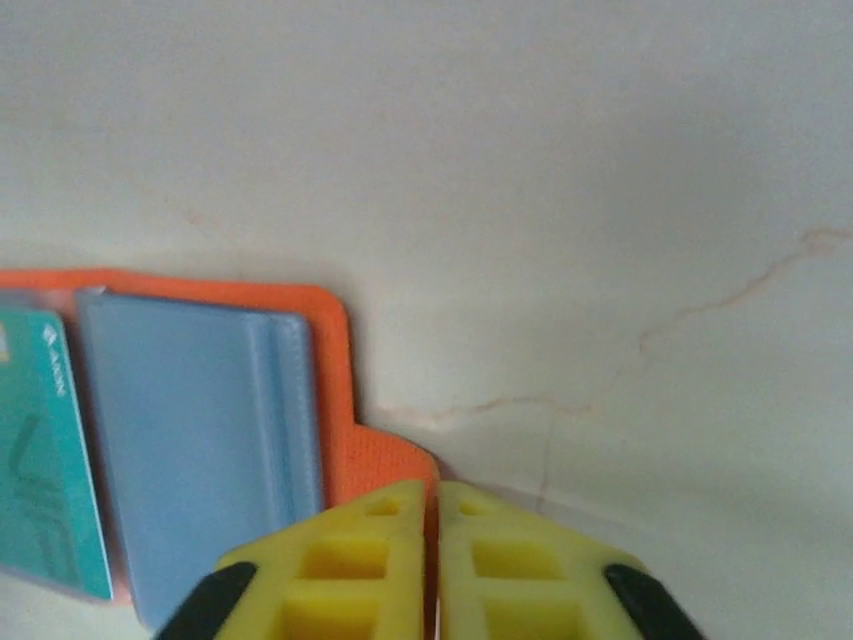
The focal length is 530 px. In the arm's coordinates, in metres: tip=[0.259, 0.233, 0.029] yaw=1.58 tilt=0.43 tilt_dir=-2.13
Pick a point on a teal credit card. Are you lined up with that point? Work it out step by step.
Teal credit card: at (51, 536)
Spot straight below the gripper: (460, 464)
Offset right in the image ~ -0.119 m
Offset up in the image ~ -0.042 m
Image right, in the arm's axes = (cos(yaw), sin(yaw)) = (cos(1.58), sin(1.58)) = (-0.009, 1.000)
Image up, in the arm's axes = (-sin(yaw), cos(yaw)) = (-1.000, -0.009)
Move = offset right * image right + offset up * image up = -0.119 * (-0.009, 1.000) + (-0.042) * (-1.000, -0.009) = (0.043, -0.119) m
Target = tip + move = (0.259, 0.233) + (0.043, -0.119) = (0.302, 0.114) m
Length of the move = sqrt(0.043**2 + (-0.119)**2) = 0.127 m
Lined up (within 0.02 m)? 0.127 >= 0.02, so no
